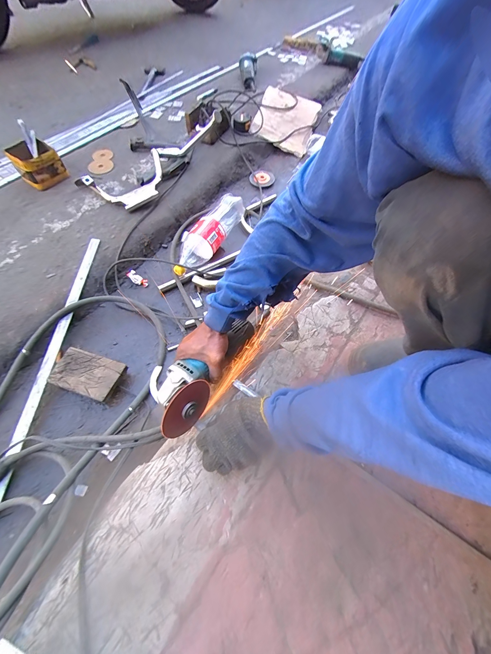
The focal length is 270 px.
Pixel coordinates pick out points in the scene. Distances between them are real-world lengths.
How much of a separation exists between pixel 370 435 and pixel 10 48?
2461mm

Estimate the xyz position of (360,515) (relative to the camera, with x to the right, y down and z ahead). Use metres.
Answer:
(0.174, 0.287, 0.410)

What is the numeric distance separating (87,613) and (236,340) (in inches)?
17.14

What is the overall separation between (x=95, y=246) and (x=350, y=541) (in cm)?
88.3

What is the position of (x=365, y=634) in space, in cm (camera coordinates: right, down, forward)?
(15.6, 40.0, 35.0)

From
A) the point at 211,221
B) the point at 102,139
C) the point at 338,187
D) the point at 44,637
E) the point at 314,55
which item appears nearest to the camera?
the point at 338,187

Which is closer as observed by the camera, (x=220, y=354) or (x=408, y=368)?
(x=408, y=368)

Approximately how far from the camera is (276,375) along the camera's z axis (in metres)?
0.52

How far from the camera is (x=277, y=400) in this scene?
37.3 centimetres

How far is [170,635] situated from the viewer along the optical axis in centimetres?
34.5

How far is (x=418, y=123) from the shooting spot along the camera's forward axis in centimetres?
18.5

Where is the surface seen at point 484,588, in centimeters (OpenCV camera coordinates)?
(33.2, 36.4, 37.5)

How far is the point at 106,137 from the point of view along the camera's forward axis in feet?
3.41

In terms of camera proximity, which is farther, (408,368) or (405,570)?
(405,570)

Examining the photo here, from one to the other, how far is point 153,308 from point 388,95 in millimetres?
667

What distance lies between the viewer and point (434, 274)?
0.19 meters

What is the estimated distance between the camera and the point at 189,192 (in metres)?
0.93

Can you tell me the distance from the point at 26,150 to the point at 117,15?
1827 millimetres

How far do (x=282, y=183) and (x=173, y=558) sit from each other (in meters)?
1.13

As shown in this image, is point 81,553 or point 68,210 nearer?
point 81,553

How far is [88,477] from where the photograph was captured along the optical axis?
21.55 inches

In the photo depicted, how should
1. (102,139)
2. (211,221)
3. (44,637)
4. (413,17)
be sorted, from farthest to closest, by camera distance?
(102,139), (211,221), (44,637), (413,17)

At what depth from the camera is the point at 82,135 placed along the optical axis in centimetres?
103.4
